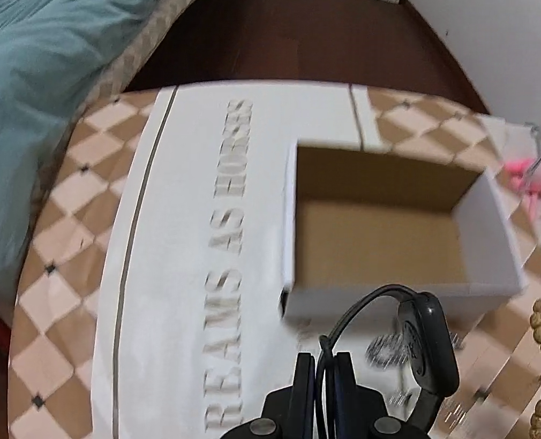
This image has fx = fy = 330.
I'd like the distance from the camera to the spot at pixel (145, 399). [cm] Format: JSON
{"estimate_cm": 21.0}
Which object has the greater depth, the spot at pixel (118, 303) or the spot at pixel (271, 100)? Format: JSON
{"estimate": "spot at pixel (271, 100)"}
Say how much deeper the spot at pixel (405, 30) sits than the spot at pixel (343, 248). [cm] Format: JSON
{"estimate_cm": 129.5}
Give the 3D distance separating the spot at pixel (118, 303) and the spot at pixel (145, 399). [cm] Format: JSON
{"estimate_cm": 8.2}
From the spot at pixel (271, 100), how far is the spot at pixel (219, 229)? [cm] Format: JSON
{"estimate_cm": 19.1}
